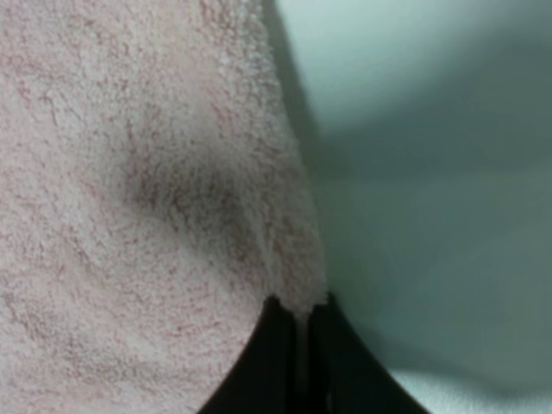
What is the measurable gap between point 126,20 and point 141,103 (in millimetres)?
16

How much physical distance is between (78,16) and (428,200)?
79 millimetres

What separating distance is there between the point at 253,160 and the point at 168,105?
2.0cm

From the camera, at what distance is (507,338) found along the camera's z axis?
0.333 ft

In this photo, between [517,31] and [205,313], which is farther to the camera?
[205,313]

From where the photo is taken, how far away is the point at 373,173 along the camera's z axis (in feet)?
0.34

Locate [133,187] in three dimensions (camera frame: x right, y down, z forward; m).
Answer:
(-0.031, -0.004, 0.115)

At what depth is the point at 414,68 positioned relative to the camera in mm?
97

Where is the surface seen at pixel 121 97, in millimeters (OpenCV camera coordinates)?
(-31, -22, 108)

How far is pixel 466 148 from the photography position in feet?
0.32

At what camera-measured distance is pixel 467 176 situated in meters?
0.10

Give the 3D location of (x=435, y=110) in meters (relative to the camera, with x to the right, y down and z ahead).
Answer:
(0.030, -0.017, 0.097)

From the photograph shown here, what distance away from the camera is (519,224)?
9.6cm

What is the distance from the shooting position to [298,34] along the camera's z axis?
103mm

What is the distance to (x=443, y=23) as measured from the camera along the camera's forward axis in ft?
0.31

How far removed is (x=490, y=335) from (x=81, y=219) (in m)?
0.09

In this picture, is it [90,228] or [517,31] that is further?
[90,228]

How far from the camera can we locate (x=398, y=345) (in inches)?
4.37

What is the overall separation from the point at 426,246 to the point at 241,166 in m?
0.04

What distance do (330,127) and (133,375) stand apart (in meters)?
0.08
